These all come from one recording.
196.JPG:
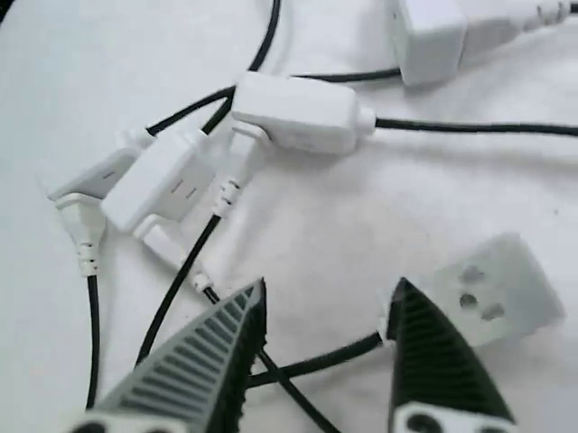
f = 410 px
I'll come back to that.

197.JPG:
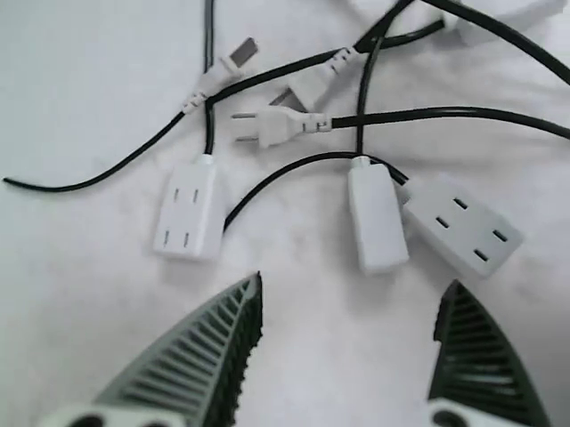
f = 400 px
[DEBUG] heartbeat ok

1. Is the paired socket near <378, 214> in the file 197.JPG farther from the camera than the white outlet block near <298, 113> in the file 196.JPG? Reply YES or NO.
YES
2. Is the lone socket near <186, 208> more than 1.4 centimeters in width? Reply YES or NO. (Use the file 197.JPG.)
YES
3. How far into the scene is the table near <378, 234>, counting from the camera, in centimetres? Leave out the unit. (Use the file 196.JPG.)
14.7
